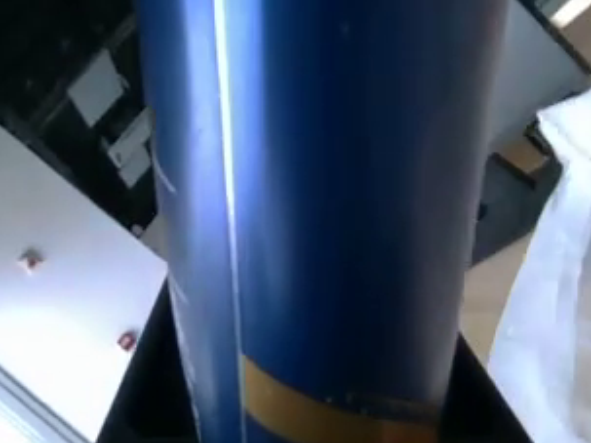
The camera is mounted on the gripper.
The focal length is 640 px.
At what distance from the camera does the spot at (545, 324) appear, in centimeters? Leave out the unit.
48.2
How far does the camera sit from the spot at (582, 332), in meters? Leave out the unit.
0.486
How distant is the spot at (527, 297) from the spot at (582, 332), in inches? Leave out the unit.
1.8
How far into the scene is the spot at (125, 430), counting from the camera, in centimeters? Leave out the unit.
7.6
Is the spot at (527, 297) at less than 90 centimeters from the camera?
yes
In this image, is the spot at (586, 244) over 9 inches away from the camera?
yes
